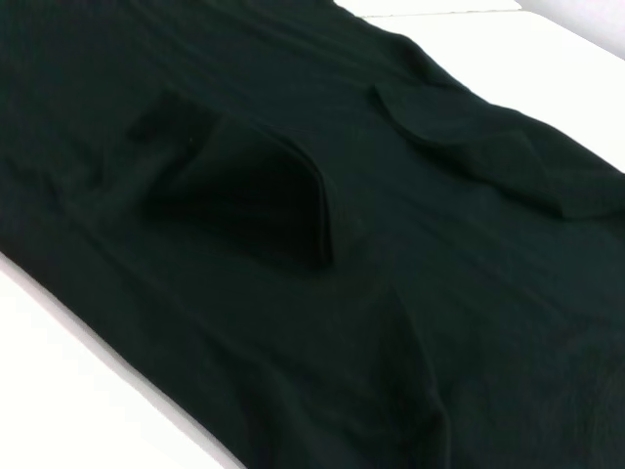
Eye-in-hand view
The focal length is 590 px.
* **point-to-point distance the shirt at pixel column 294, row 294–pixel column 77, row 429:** 12 cm
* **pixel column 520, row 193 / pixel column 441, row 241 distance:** 10 cm
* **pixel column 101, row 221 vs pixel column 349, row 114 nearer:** pixel column 101, row 221
